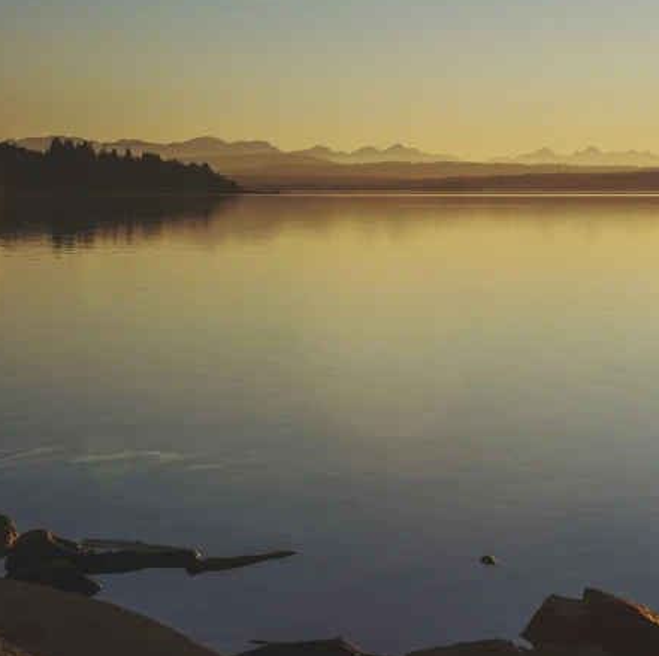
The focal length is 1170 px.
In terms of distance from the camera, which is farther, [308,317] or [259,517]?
[308,317]

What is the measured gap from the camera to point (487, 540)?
1954 centimetres

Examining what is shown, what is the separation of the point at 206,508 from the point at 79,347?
2087cm

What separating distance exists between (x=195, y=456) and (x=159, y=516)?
434 centimetres

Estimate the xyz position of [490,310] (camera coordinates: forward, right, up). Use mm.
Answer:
(52995, 7330, 813)

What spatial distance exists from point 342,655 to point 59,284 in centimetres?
5087

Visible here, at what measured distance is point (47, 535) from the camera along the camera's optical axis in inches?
708

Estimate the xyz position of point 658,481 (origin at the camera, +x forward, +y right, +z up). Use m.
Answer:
(23.56, 6.63, -3.10)

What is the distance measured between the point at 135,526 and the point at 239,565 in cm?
284

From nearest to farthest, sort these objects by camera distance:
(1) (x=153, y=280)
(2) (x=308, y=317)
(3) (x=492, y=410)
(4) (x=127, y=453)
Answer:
(4) (x=127, y=453) < (3) (x=492, y=410) < (2) (x=308, y=317) < (1) (x=153, y=280)

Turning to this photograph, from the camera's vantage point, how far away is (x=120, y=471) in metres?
24.1

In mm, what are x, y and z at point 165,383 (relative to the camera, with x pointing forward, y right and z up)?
(34102, -4767, -1601)

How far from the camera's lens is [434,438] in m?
27.0

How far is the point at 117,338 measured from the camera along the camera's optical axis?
143 feet

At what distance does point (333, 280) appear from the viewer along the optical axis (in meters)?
67.6

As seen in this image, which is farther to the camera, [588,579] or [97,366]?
[97,366]

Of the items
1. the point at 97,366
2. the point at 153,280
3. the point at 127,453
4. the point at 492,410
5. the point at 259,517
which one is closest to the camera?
the point at 259,517

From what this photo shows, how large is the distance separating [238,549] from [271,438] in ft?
26.7

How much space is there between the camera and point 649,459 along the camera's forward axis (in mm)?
25333

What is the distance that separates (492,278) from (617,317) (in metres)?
19.4

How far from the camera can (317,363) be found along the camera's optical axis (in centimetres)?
3779

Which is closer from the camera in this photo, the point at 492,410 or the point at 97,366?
the point at 492,410

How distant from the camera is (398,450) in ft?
85.0
